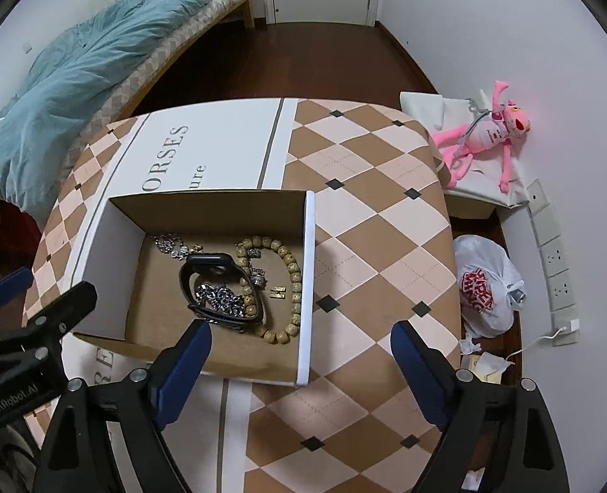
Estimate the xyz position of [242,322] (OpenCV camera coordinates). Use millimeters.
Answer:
(-46, 57, 180)

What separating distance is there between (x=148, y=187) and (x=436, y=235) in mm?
326

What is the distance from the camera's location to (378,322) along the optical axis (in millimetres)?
197

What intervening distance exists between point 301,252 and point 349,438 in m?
0.166

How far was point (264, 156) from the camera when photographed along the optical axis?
26.8 centimetres

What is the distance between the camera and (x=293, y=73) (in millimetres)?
1111

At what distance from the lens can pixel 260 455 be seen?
0.152m

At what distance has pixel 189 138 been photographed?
0.288 m

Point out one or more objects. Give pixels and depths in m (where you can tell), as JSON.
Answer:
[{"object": "silver chain", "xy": [221, 297]}, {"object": "open cardboard box", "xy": [309, 287], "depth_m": 0.138}, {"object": "pink plush toy", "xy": [486, 140], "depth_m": 0.540}, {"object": "wooden bead bracelet", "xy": [290, 271]}, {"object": "white plastic bag", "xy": [484, 295], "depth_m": 0.462}, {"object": "black watch band", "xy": [204, 265]}]

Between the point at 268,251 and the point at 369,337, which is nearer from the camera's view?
the point at 369,337

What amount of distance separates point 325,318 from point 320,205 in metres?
0.107

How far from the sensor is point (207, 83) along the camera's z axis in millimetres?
1097

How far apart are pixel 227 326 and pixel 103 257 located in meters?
0.126

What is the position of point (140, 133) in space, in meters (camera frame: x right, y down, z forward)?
(-0.251, -0.177, 0.302)

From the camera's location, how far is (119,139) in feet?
0.990

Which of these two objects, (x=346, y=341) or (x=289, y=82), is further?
(x=289, y=82)

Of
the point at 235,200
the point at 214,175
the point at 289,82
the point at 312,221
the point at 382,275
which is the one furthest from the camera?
the point at 289,82

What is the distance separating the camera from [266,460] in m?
0.150
